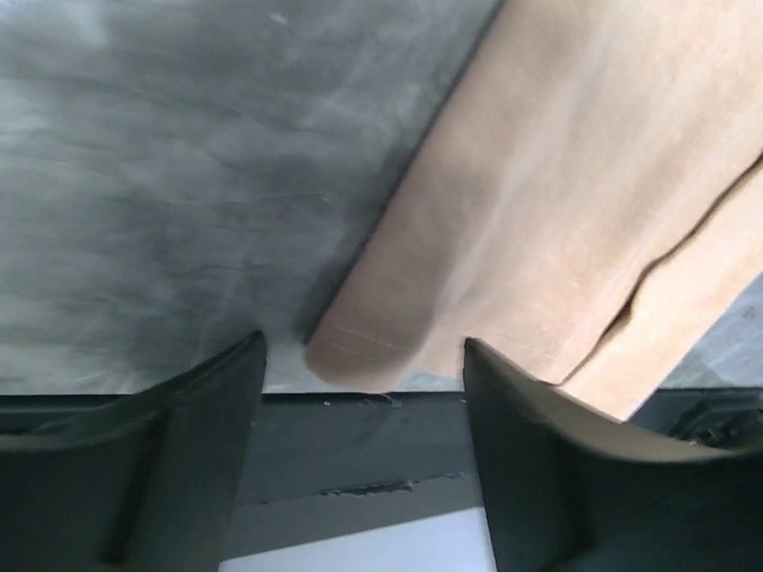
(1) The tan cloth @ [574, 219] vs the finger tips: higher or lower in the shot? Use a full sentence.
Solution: The tan cloth @ [574, 219] is higher in the shot.
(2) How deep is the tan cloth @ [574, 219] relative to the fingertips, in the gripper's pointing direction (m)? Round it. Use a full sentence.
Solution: The forward distance from the fingertips along the gripper's axis to the tan cloth @ [574, 219] is 0.04 meters.
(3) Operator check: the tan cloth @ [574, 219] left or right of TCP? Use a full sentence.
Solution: Aligning the TCP with the tan cloth @ [574, 219] requires a shift to the right.
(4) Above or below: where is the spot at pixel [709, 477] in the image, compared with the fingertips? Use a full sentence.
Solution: The spot at pixel [709, 477] appears below the fingertips in the image.
